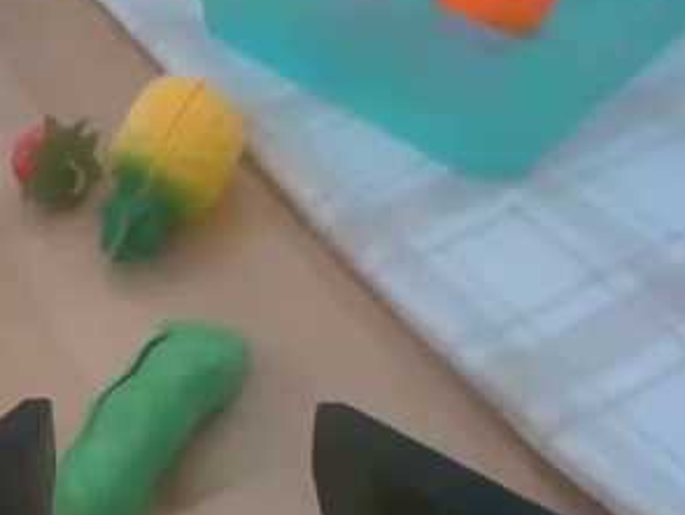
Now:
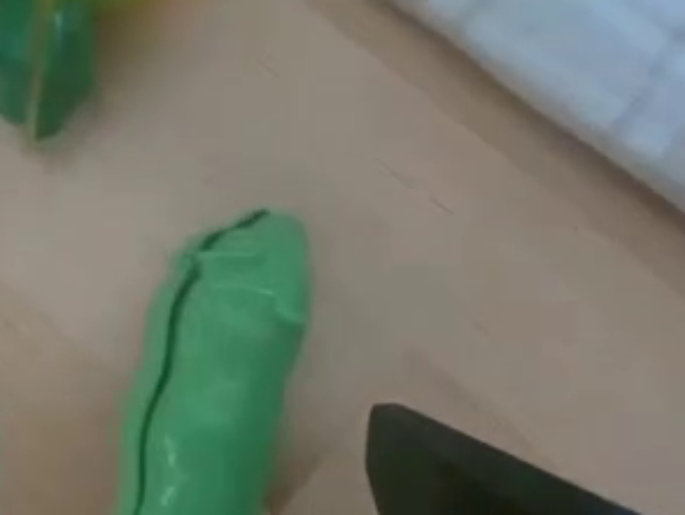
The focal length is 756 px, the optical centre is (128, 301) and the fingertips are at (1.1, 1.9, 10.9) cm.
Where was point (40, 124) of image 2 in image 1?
[117, 254]
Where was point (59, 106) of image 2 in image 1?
[131, 249]
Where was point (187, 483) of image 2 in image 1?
[113, 443]
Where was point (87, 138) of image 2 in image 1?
[145, 284]
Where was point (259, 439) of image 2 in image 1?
[169, 437]
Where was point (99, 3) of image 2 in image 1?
[171, 204]
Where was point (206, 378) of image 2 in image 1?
[149, 388]
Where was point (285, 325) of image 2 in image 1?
[209, 368]
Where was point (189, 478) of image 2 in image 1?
[115, 441]
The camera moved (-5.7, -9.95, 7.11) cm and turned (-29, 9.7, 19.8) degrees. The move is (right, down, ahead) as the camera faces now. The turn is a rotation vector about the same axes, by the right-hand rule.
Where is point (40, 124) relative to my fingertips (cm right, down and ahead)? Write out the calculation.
Same point in image 1: (117, 254)
Lens distortion: small
Corrected for the turn = (117, 254) rotated by (29, -9.7, -19.8) degrees = (-121, -145)
Parallax in y = -145 − 124 = -269 px
Pixels from centre = -145 − 301 = -446 px
Depth = (focal length × move down − pixels from centre × move ahead) / parallax = (756 × (-9.95) − (-446) × 7.11) / (-269) = (-7522.2 − (-3171.06)) / (-269) = -4351.14 / (-269) = 16.2 cm
Right of the camera = (x − centre x) × depth / focal length = (40 − 128) × 16.2 / 756 = -1.9 cm
Down from the camera = (y − centre y) × depth / focal length = (124 − 301) × 16.2 / 756 = -3.8 cm
Offset = (right, down, depth) − fingertips = (-1.9, -3.8, 16.2) − (1.1, 1.9, 10.9) = (-3.0, -5.7, 5.3) cm
Between the fingers? no
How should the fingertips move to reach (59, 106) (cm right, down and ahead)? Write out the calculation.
Same point in image 1: (131, 249)
Lens distortion: small
Corrected for the turn = (131, 249) rotated by (29, -9.7, -19.8) degrees = (-108, -157)
Parallax in y = -157 − 106 = -263 px
Pixels from centre = -157 − 301 = -458 px
Depth = (focal length × move down − pixels from centre × move ahead) / parallax = (756 × (-9.95) − (-458) × 7.11) / (-263) = (-7522.2 − (-3256.38)) / (-263) = -4265.82 / (-263) = 16.2 cm
Right of the camera = (x − centre x) × depth / focal length = (59 − 128) × 16.2 / 756 = -1.5 cm
Down from the camera = (y − centre y) × depth / focal length = (106 − 301) × 16.2 / 756 = -4.2 cm
Offset = (right, down, depth) − fingertips = (-1.5, -4.2, 16.2) − (1.1, 1.9, 10.9) = (-2.6, -6.1, 5.3) cm
Between the fingers? no
